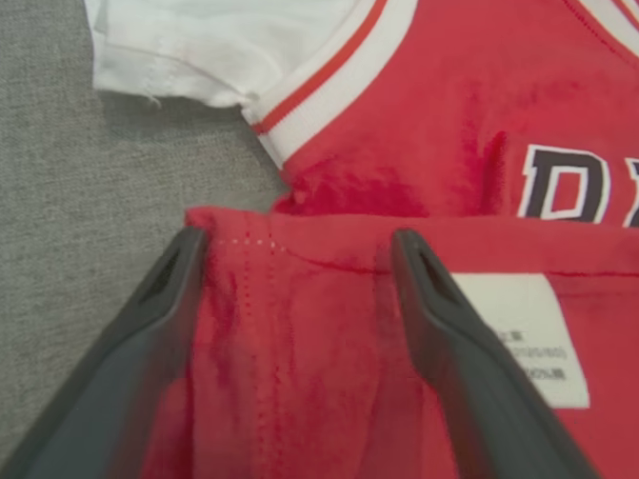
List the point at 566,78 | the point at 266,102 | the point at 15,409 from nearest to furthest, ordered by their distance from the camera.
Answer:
1. the point at 15,409
2. the point at 266,102
3. the point at 566,78

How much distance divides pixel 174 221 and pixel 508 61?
4.79 inches

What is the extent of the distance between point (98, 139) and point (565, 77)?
0.153m

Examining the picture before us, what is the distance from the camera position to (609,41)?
0.176m

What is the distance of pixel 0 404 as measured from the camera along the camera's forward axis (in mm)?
101

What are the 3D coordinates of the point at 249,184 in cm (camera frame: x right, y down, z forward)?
(-2.0, -1.5, 12.8)

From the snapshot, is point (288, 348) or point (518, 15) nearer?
point (288, 348)

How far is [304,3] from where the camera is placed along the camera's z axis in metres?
0.138

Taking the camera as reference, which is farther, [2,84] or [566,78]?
[566,78]

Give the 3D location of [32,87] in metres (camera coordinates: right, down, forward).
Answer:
(-0.078, -0.042, 0.120)

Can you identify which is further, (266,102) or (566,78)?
(566,78)

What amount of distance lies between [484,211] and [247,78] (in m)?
0.080

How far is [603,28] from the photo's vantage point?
0.177 m

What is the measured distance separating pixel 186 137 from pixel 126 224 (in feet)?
0.096

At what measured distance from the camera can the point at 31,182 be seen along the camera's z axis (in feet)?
0.373

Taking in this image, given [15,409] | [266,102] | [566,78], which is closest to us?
[15,409]

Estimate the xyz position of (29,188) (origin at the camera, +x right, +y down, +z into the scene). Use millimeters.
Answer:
(-74, -13, 113)

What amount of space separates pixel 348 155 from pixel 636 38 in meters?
0.133

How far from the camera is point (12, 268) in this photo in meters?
0.108

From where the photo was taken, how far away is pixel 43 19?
0.125 metres

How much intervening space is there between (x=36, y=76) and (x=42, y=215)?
41 mm

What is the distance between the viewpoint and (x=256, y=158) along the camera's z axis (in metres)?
0.131

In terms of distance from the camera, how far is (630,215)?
0.155m
